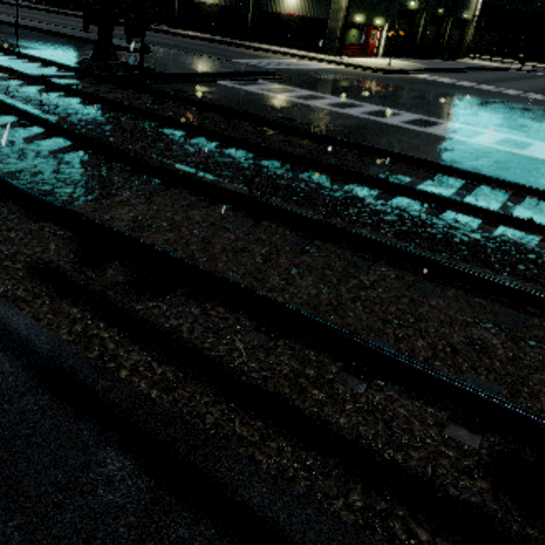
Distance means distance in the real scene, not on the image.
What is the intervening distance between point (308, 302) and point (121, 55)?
757 inches

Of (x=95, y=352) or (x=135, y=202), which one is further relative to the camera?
(x=135, y=202)

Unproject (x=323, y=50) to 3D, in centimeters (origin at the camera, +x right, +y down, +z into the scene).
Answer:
(369, -1617, 3701)

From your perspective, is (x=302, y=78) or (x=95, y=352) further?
(x=302, y=78)

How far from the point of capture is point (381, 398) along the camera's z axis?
398cm

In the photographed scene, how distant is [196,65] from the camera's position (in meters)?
20.9

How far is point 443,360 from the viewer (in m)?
4.57

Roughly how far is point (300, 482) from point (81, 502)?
1.27 metres

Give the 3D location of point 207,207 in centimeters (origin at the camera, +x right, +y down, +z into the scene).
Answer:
(-88, -90, 706)

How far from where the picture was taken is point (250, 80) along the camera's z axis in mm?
20749

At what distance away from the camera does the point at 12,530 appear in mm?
2877

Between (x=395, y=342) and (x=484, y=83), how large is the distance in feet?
117

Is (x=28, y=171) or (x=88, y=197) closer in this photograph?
(x=88, y=197)

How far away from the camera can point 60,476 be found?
3.21 m

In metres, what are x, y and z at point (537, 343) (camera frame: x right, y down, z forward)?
(2.40, 0.61, 5.01)

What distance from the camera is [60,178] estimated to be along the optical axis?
734 centimetres

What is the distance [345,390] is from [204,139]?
7.33 metres

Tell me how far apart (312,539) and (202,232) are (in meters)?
3.89

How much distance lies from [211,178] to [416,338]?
495 cm

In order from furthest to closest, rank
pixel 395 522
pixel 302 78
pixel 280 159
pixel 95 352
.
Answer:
1. pixel 302 78
2. pixel 280 159
3. pixel 95 352
4. pixel 395 522

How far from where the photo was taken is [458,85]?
31.2 m

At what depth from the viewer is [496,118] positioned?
19.9 m

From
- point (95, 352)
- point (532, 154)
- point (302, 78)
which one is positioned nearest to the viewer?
point (95, 352)
